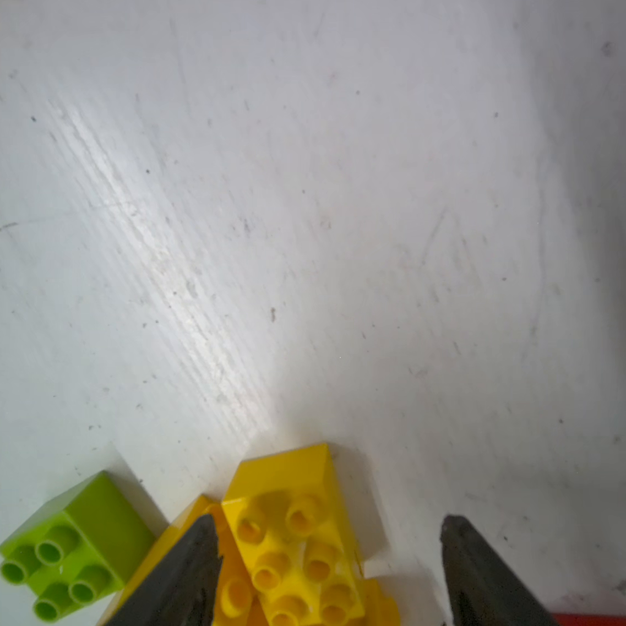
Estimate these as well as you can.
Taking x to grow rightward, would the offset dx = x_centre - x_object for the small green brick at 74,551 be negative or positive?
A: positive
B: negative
A

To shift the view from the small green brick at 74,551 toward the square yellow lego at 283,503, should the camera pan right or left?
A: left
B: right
B

